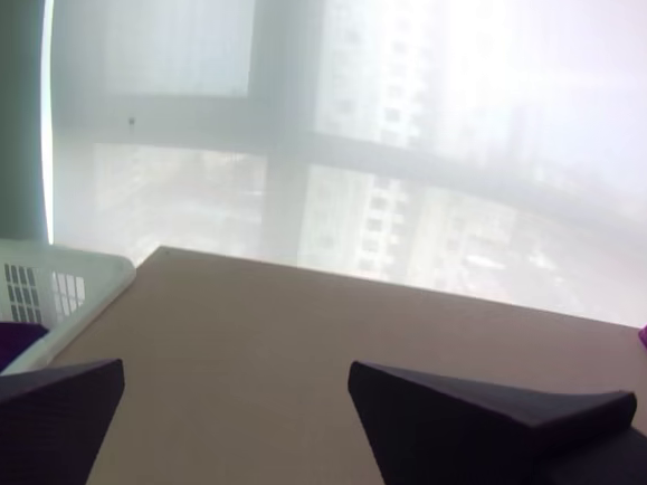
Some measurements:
The distance from the camera to pixel (297, 428) is 11.9 in.
The distance from the camera to pixel (182, 200) is 30.1 in.
The distance from the camera to pixel (177, 321) is 16.4 in.
The distance from the camera to pixel (244, 178) is 29.6 in.
The distance from the camera to pixel (297, 13) is 25.4 in.
The distance from the camera to pixel (188, 313) is 17.2 in.
Looking through the camera, pixel (493, 224) is about 30.8 in away.
